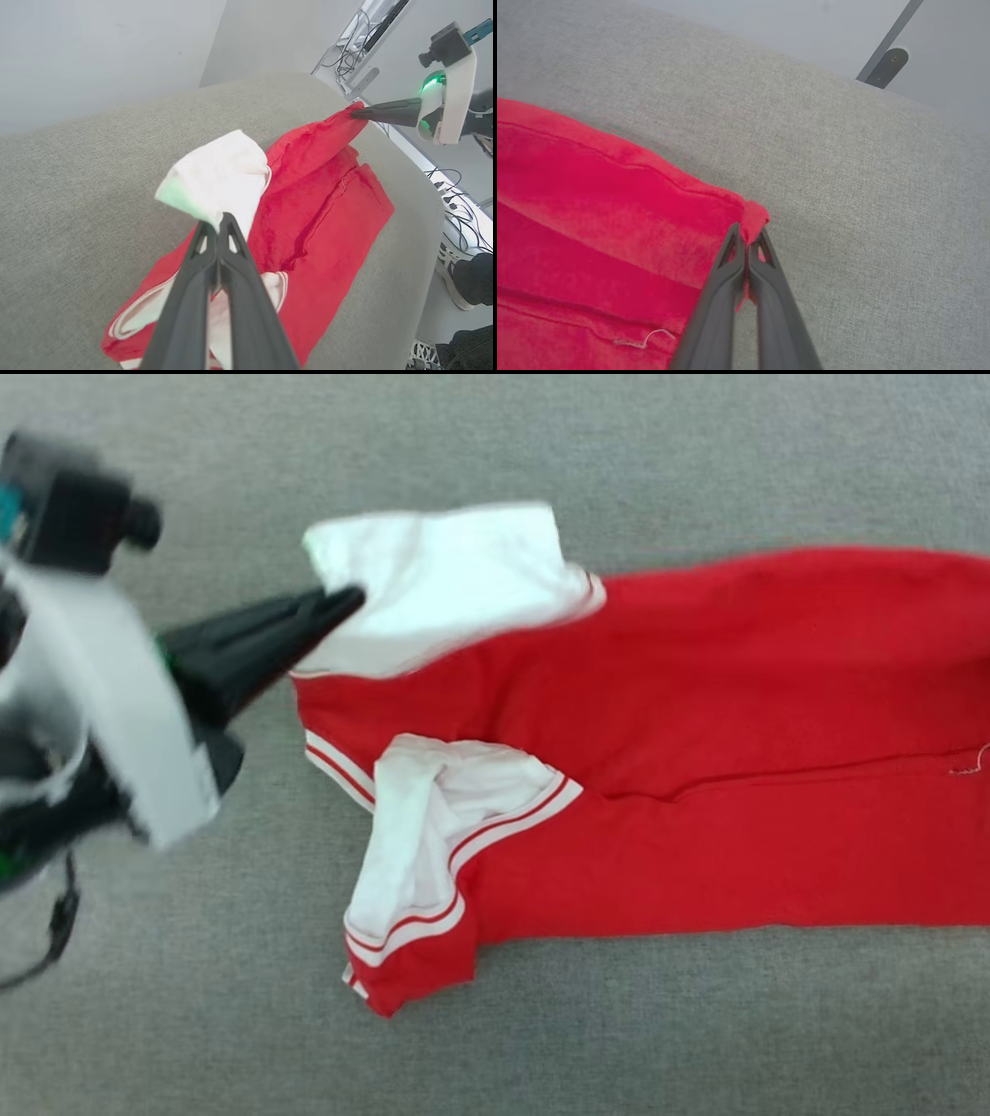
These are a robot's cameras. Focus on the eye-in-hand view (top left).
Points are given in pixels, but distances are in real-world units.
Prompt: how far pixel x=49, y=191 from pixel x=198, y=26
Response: It comes to 46.3 cm.

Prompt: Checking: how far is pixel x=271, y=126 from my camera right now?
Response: Approximately 46.4 cm.

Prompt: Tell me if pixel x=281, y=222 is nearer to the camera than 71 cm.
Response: Yes

